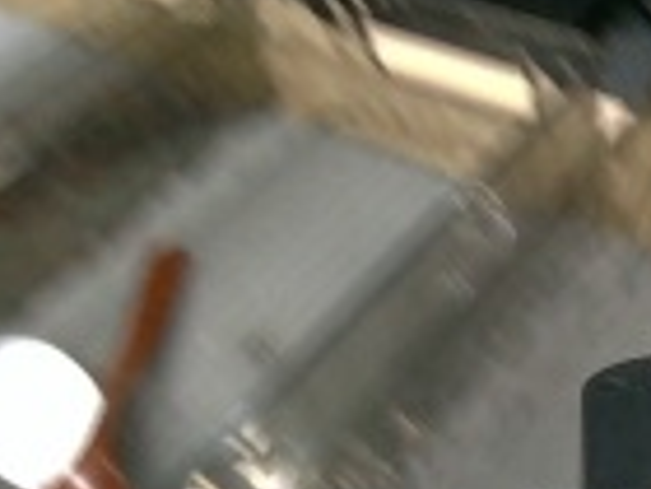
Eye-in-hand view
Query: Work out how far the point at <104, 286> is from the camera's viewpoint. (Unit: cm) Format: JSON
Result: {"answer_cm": 42.9}
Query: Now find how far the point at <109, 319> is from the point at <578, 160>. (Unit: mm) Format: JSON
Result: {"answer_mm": 192}
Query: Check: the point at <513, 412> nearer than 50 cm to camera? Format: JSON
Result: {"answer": true}
